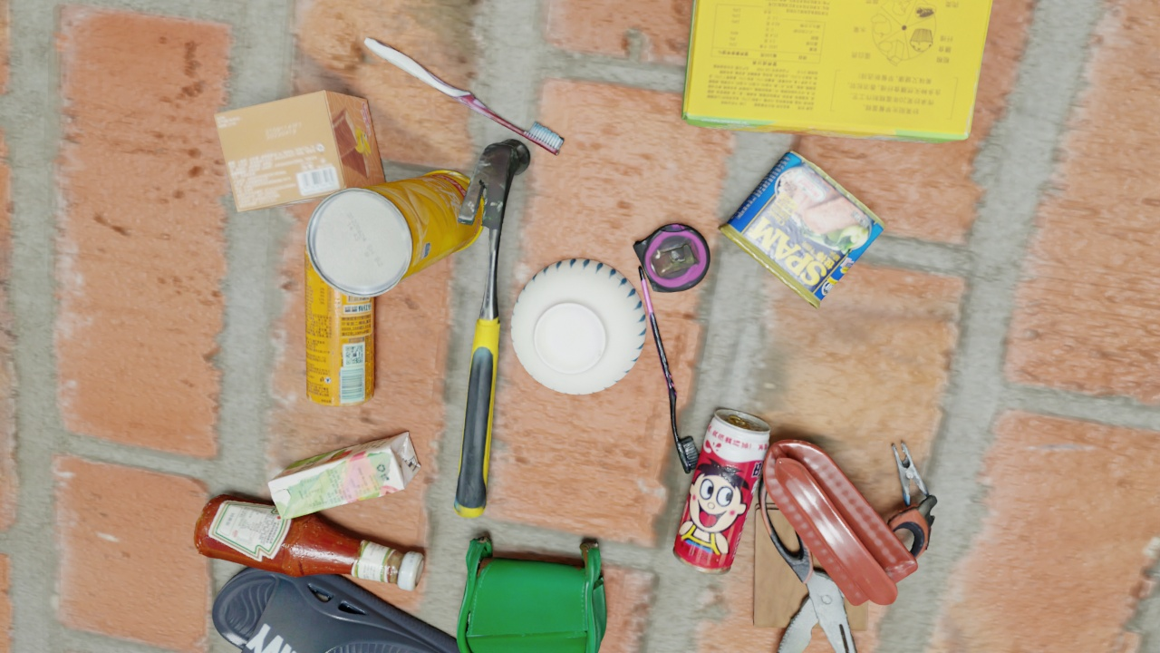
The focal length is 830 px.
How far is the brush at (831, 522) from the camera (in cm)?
66.5
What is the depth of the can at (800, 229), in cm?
66.3
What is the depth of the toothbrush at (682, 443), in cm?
72.0
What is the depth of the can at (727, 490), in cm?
71.4
